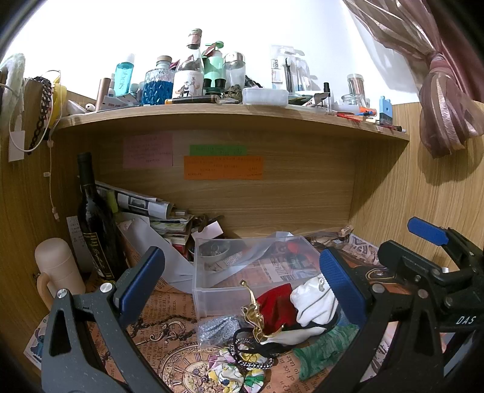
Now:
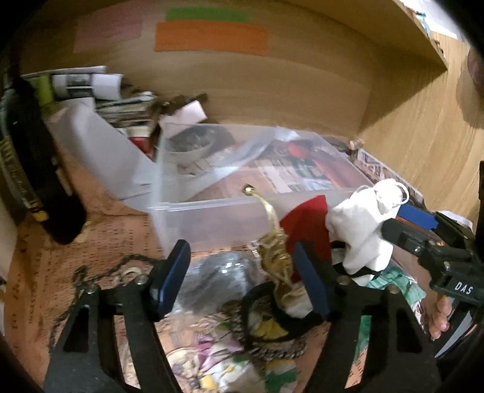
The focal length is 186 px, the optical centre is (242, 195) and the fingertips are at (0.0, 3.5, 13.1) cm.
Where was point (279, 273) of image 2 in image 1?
[255, 322]
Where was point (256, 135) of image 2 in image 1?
[257, 244]
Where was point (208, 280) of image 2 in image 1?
[219, 325]
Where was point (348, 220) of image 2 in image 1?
[298, 296]
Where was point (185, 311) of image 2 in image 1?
[205, 343]
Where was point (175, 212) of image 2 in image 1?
[204, 293]
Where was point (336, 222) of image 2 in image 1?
[293, 298]
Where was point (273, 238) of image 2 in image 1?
[251, 305]
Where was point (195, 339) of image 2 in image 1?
[209, 357]
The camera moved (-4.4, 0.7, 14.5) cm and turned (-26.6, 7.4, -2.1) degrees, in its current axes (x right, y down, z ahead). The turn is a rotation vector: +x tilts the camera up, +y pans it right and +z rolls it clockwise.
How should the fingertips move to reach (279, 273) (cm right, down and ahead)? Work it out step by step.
In image 1: (255, 322)
Lens distortion: too large to triangulate
Depth ≈ 11.9 cm
Right of the camera ≈ 2.6 cm
Down from the camera ≈ 5.4 cm
Offset = (right, down, depth) − fingertips = (2.6, 5.4, 11.9) − (0.0, 3.5, 13.1) = (2.6, 1.9, -1.2) cm
Would closing now pinch that exact spot? maybe
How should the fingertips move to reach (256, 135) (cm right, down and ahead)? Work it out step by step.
In image 1: (257, 244)
Lens distortion: small
With the camera's turn undone = (257, 244) rotated by (26.6, -7.4, 2.1) degrees = (232, 156)
Disparity in x = 232 − 256 = -24 px
Pixels from centre = 232 − 242 = -10 px
Depth = (focal length × move right − pixels from centre × move ahead) / disparity = (186 × (-4.4) − (-10) × 14.5) / (-24) = (-818.4 − (-145)) / (-24) = -673.4 / (-24) = 28.1 cm
Right of the camera ≈ 2.2 cm
Down from the camera ≈ -9.2 cm
Offset = (right, down, depth) − fingertips = (2.2, -9.2, 28.1) − (0.0, 3.5, 13.1) = (2.2, -12.7, 15.0) cm
Would closing now pinch that exact spot? no
